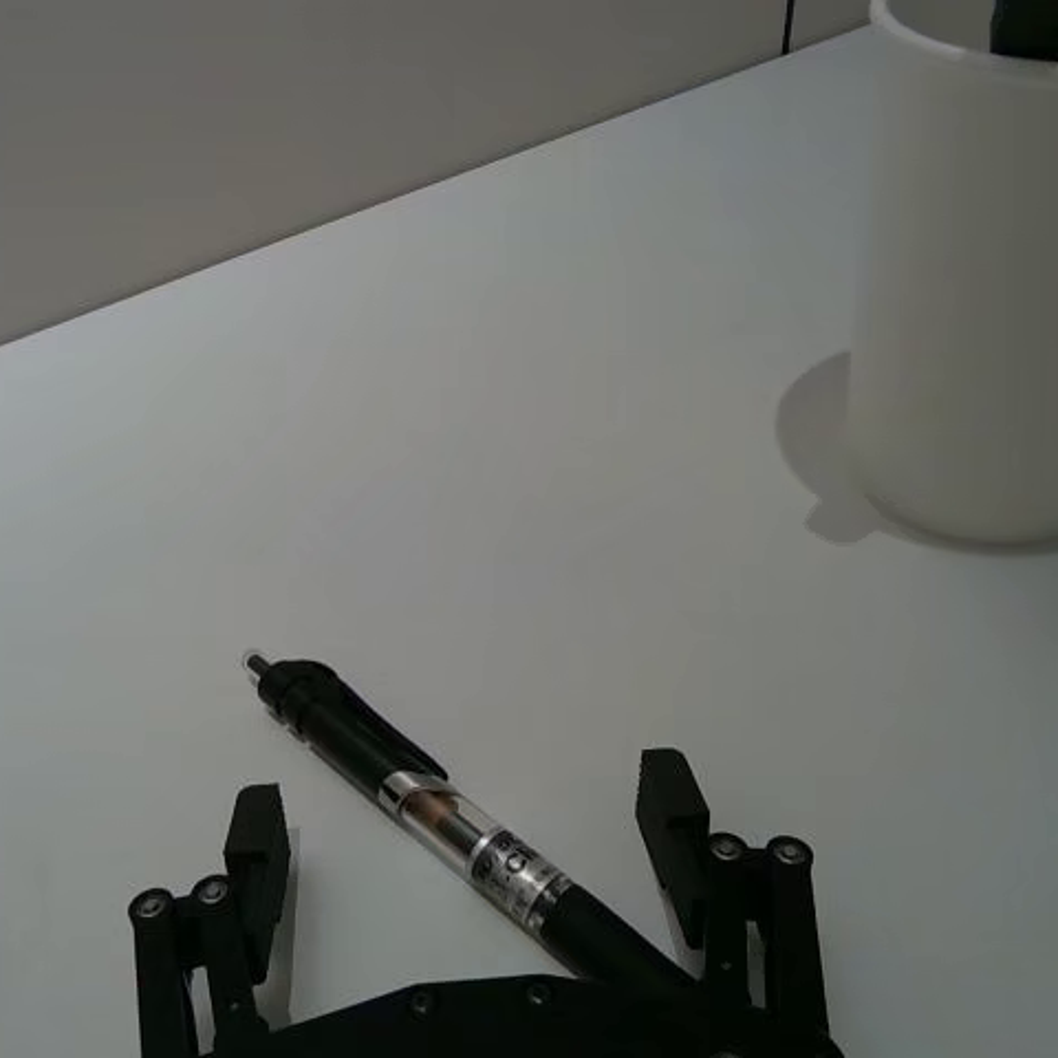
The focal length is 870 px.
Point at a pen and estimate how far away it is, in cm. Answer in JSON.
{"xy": [303, 693], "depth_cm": 20.9}
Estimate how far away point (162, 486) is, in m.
0.279
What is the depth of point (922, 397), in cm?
20.8
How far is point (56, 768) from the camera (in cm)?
22.3
